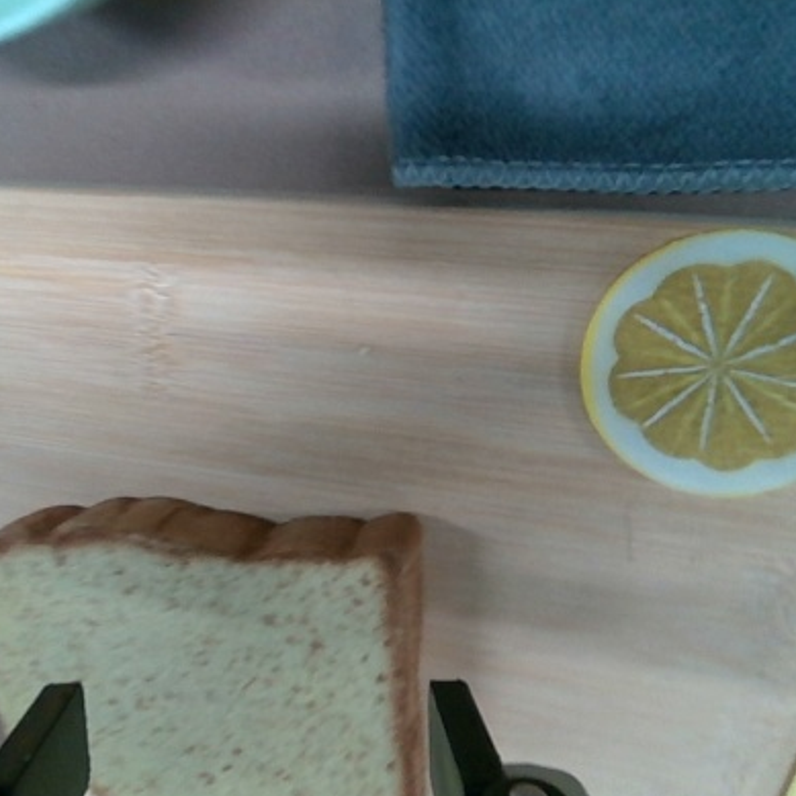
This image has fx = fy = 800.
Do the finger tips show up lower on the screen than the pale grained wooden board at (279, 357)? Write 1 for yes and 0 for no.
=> 1
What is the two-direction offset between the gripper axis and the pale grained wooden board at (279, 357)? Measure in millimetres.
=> right by 4 mm and up by 71 mm
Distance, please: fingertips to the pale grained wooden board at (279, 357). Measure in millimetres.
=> 84 mm
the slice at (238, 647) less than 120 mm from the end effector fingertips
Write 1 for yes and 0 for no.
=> 1
